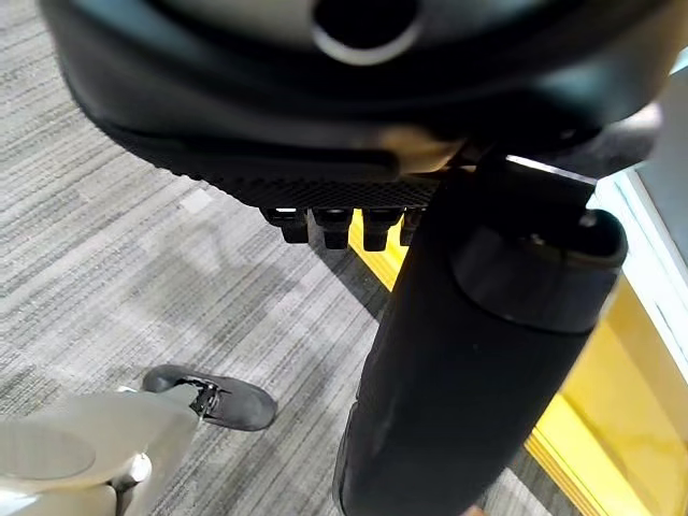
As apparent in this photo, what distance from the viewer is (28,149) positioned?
482mm

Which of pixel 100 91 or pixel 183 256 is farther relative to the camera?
pixel 183 256

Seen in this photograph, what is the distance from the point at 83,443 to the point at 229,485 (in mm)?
357

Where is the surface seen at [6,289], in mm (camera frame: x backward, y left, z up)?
(-442, 486, -25)

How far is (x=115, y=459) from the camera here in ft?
0.640

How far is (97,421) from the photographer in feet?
0.729

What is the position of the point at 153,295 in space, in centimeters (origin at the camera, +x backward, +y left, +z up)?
(-49.7, 31.5, -3.6)

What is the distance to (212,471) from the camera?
0.476 metres

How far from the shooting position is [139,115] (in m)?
0.053

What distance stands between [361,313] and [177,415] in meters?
0.368

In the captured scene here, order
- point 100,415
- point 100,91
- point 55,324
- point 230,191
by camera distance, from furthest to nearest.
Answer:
point 55,324 → point 100,415 → point 230,191 → point 100,91

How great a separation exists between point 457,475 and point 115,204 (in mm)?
613

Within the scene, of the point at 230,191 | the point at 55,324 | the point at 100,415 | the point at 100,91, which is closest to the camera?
the point at 100,91

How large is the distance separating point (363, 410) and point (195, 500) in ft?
1.793

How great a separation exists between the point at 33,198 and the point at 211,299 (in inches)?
11.42

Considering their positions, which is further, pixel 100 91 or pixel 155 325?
pixel 155 325

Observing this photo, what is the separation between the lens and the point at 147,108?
5.2 cm

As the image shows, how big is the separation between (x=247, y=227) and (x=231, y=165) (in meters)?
0.532

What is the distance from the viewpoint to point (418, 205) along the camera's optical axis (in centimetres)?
8.1

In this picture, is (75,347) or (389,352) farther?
(75,347)

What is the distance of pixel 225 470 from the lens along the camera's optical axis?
0.482m

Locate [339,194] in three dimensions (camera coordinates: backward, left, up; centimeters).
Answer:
(-7.7, 0.5, 1.8)

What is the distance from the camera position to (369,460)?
0.068 meters
